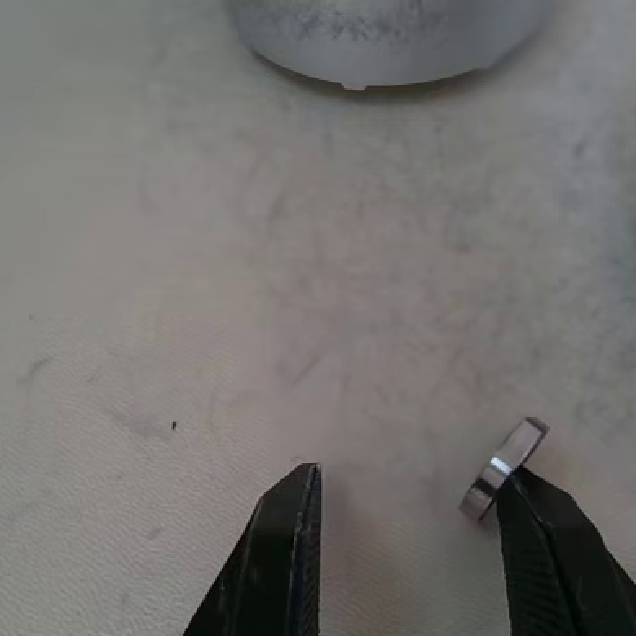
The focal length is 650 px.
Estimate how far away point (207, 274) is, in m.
0.14
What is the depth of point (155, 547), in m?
0.11
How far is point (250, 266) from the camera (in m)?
0.14
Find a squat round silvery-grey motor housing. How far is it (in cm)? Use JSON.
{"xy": [356, 44], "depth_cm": 14.3}
